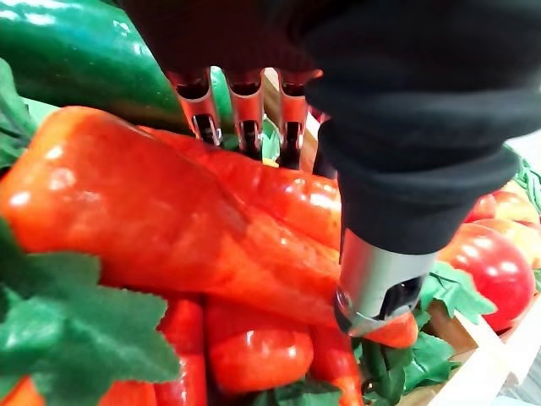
Any idea how far the point at (407, 72) is from the point at (174, 178)? (Unit: cm) Round it.
6 centimetres.
The large red pepper at (152, 211) — depth? (Unit: cm) Round it.
7 centimetres.
How far is the point at (71, 128) from where the picture was taken? (Unit: cm) Round it.
7 centimetres.
If I'm looking through this camera, how far away is the point at (175, 161)? (Unit: cm) Round it.
8 centimetres.
